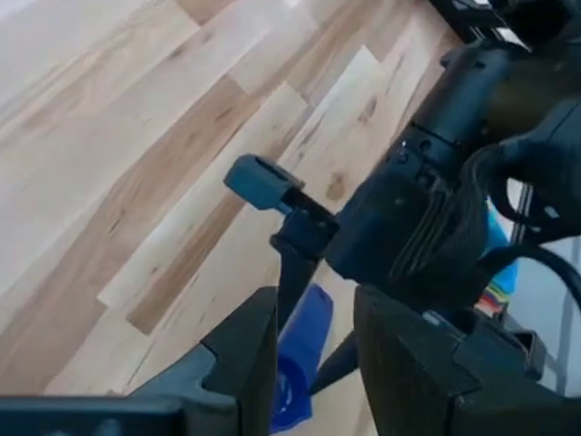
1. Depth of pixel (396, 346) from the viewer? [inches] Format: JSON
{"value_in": 3.0}
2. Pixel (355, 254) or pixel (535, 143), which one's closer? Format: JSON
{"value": "pixel (535, 143)"}
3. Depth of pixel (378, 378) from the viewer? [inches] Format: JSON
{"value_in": 3.4}
